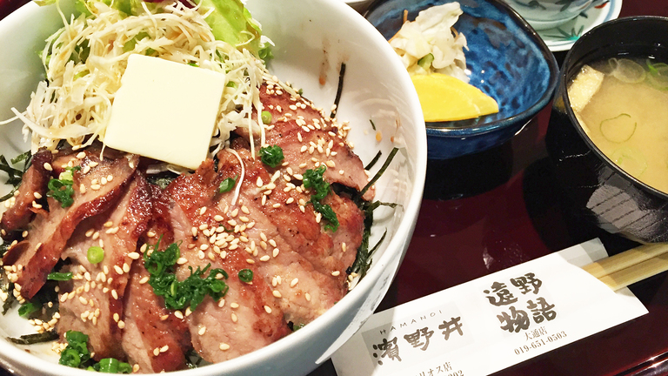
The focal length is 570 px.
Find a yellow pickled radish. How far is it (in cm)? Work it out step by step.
Position in the image: (450, 98)
Edge pixels: (415, 89), (497, 110)
Apparent size = √((497 - 415)² + (110 - 89)²) = 85 px
Actual size ≈ 4.5 cm
Depth = focal length · actual size / apparent size = 570 · 4.5 / 85 = 30.2 cm
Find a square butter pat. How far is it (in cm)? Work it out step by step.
Position in the image: (165, 110)
Edge pixels: (109, 123), (220, 97)
Apparent size = √((220 - 109)² + (123 - 97)²) = 114 px
Actual size ≈ 4.0 cm
Depth = focal length · actual size / apparent size = 570 · 4.0 / 114 = 20.0 cm
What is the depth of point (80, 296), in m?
0.18
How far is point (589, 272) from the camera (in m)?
0.25
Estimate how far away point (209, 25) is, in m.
0.22
